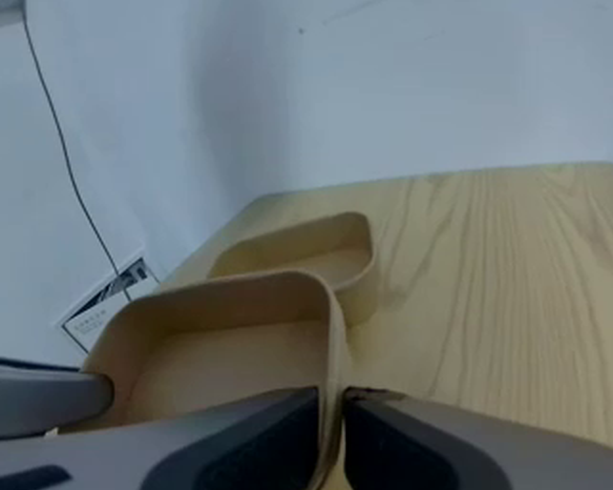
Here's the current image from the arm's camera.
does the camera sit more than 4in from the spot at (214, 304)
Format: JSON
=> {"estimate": true}
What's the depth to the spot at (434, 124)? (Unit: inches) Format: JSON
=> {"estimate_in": 13.7}
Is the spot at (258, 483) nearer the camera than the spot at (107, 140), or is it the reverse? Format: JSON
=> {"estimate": "spot at (258, 483)"}
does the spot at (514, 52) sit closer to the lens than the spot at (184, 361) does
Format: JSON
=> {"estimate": false}
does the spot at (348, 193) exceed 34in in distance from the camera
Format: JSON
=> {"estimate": false}
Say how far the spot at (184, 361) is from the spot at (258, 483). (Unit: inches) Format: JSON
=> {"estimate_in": 5.1}
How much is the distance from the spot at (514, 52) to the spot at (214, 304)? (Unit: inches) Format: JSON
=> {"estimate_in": 15.7}
